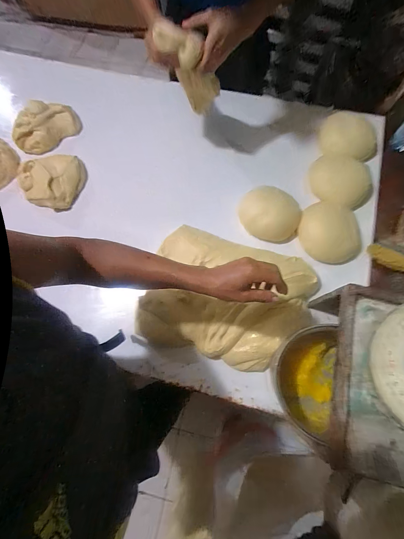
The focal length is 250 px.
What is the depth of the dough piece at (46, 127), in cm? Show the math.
Edge pixels: (12, 128), (82, 128)
Real span ≈ 24.2 cm
Span in pixels = 82 - 12 = 70 px
Distance = focal length · real span / span in pixels = 250 · 24.2 / 70 = 86.4 cm
